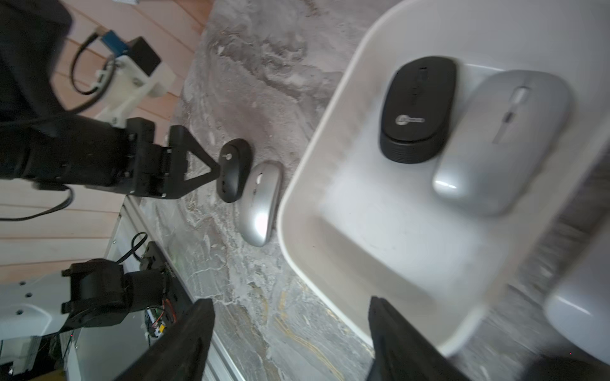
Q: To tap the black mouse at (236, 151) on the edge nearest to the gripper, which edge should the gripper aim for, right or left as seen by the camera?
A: right
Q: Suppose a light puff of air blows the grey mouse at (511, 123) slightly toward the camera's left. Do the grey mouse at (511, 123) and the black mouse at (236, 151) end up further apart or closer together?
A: closer together
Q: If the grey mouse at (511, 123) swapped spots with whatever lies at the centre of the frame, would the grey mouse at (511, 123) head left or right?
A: left
